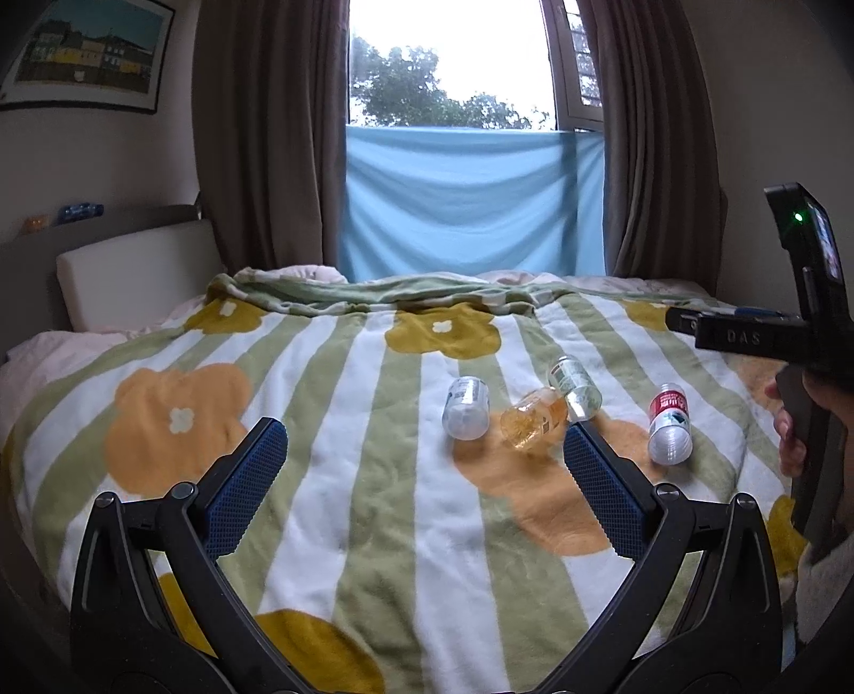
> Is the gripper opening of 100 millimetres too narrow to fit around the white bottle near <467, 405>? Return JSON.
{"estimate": false}
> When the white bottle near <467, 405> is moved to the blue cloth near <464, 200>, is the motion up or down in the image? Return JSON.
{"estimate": "up"}
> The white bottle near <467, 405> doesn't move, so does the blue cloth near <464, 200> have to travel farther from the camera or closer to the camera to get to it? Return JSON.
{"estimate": "closer"}
